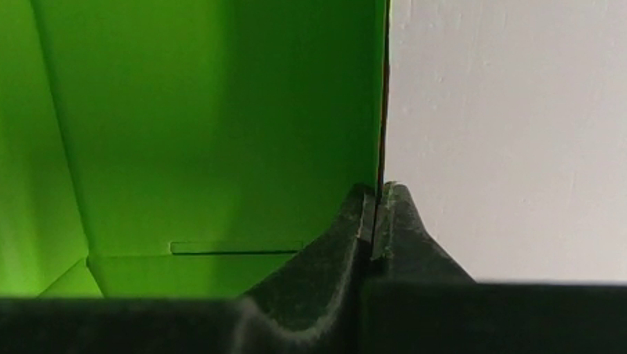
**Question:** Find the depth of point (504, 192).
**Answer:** About 60.6 cm.

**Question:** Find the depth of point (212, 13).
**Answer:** About 13.7 cm.

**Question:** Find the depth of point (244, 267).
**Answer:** About 16.6 cm.

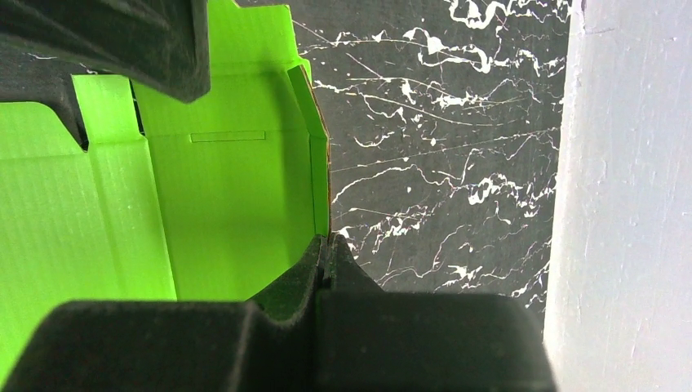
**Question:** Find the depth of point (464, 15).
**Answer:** About 30.9 cm.

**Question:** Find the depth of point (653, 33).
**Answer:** About 39.1 cm.

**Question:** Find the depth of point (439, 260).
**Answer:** About 34.8 cm.

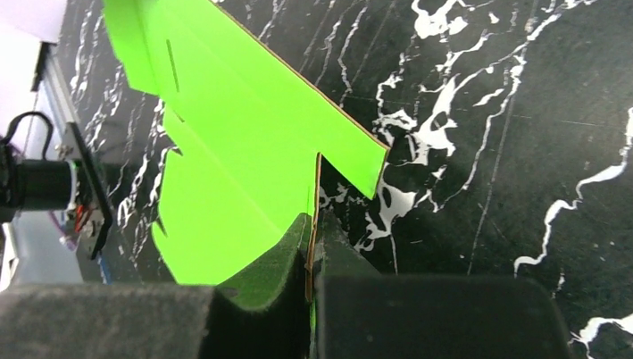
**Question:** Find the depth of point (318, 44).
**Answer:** About 21.9 cm.

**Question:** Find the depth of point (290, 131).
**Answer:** About 14.5 cm.

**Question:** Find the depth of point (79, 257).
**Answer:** About 50.0 cm.

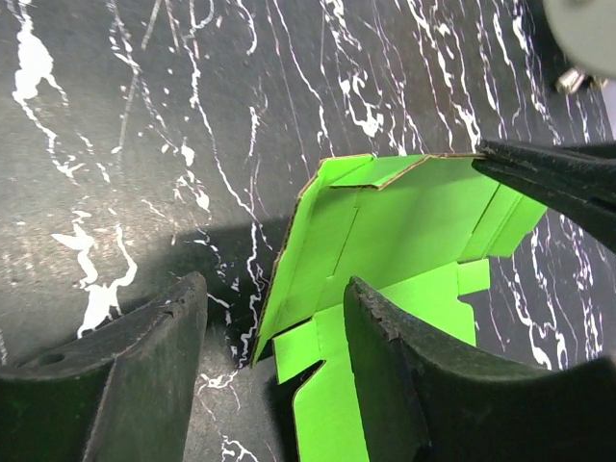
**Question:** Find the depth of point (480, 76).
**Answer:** About 38.8 cm.

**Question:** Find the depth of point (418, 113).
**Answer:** About 31.4 cm.

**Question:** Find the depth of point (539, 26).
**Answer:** About 50.6 cm.

